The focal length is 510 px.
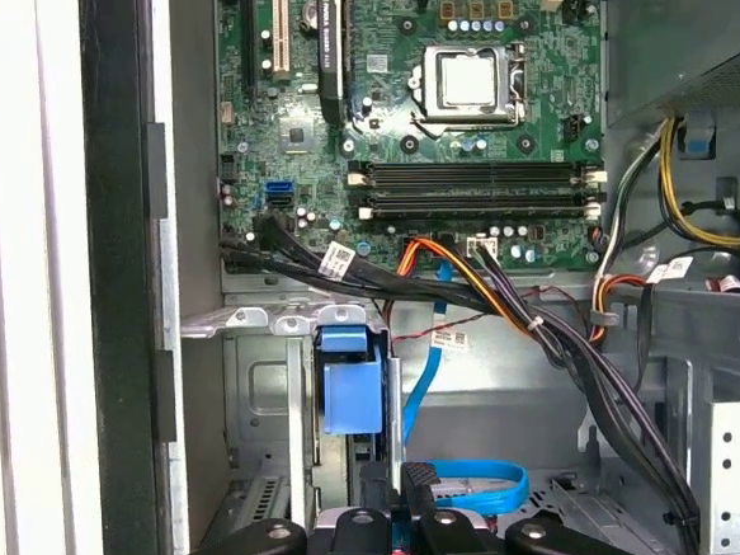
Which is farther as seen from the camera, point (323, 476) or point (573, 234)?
point (573, 234)

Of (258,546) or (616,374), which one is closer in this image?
(258,546)

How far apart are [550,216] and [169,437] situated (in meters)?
0.262

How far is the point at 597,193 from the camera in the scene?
0.315 metres

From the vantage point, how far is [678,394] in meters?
0.321

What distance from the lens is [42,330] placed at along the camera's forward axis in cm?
33.7

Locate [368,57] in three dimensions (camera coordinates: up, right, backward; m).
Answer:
(0.141, -0.001, -0.325)

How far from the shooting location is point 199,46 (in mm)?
288

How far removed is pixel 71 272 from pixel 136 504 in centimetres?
22.9

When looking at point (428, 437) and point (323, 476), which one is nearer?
point (323, 476)

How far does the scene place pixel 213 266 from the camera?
30.7 cm

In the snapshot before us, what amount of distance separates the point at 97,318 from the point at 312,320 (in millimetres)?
72

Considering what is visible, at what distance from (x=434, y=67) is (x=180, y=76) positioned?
15.8 centimetres

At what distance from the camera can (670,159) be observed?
12.24 inches

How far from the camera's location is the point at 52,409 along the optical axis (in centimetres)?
33.8

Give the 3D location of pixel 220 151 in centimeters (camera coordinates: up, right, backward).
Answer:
(8.0, -9.5, -32.1)

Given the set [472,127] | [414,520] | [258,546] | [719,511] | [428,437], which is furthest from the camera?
[428,437]

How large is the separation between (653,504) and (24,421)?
40.6 cm

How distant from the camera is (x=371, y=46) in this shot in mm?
325

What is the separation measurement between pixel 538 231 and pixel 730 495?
179 millimetres

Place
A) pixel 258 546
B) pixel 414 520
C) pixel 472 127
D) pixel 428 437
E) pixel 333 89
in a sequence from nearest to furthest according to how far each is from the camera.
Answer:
1. pixel 258 546
2. pixel 414 520
3. pixel 333 89
4. pixel 472 127
5. pixel 428 437

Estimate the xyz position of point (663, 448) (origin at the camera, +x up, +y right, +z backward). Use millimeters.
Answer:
(-80, 136, -231)

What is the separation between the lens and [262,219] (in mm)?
279
